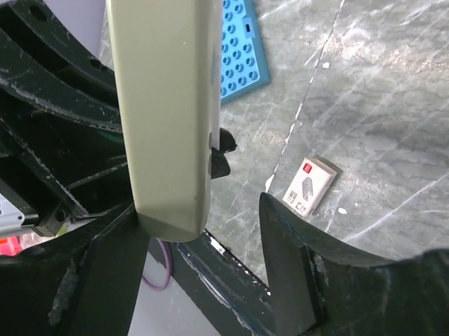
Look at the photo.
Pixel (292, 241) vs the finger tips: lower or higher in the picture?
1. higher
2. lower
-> 2
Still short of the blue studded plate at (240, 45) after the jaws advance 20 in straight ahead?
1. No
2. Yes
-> 1
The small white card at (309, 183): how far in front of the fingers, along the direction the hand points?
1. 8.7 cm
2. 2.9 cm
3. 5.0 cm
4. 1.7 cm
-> 1
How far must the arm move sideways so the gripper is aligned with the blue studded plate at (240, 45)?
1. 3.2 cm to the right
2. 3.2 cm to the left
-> 1
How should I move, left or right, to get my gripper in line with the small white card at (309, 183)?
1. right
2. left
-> 1
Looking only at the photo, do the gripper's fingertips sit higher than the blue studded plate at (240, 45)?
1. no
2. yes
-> 1
